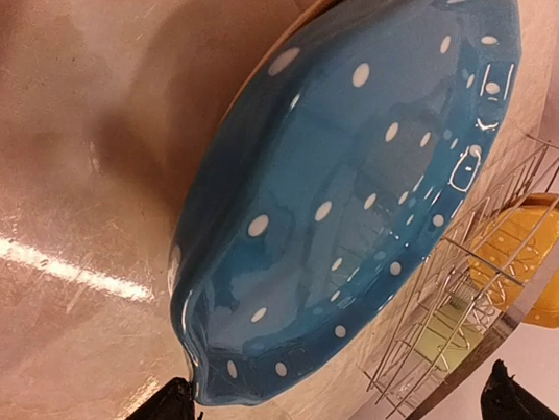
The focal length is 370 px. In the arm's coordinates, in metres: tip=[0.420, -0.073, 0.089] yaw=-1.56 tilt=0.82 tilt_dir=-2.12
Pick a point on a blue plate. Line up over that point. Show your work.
Blue plate: pixel (348, 152)
Where the gripper would land: (245, 300)
Gap right in the image ≈ 0.048 m
Gap up in the image ≈ 0.030 m
Image right, in the arm's axes = (cos(yaw), sin(yaw)) = (cos(-1.56), sin(-1.56)) = (0.011, -1.000)
Image up, in the arm's axes = (-sin(yaw), cos(yaw)) = (1.000, 0.011)
Move = gap right × image right + gap up × image up = 0.048 × (0.011, -1.000) + 0.030 × (1.000, 0.011) = (0.031, -0.048) m
New position = tip + move = (0.420, -0.073) + (0.031, -0.048) = (0.451, -0.121) m
Distance to move = √(0.031² + (-0.048)²) = 0.057 m
Lined up before moving (within 0.02 m)? 0.057 ≥ 0.02, so no
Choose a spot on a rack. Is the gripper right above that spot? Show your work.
Rack: pixel (448, 329)
Where the gripper would land: (245, 300)
Gap right in the image ≈ 0.231 m
Gap up in the image ≈ -0.369 m
Image right, in the arm's axes = (cos(yaw), sin(yaw)) = (cos(-1.56), sin(-1.56)) = (0.011, -1.000)
Image up, in the arm's axes = (-sin(yaw), cos(yaw)) = (1.000, 0.011)
Move = gap right × image right + gap up × image up = 0.231 × (0.011, -1.000) + (-0.369) × (1.000, 0.011) = (-0.366, -0.235) m
New position = tip + move = (0.420, -0.073) + (-0.366, -0.235) = (0.054, -0.308) m
Distance to move = √((-0.366)² + (-0.235)²) = 0.435 m
Lined up (within 0.02 m)? 0.435 ≥ 0.02, so no
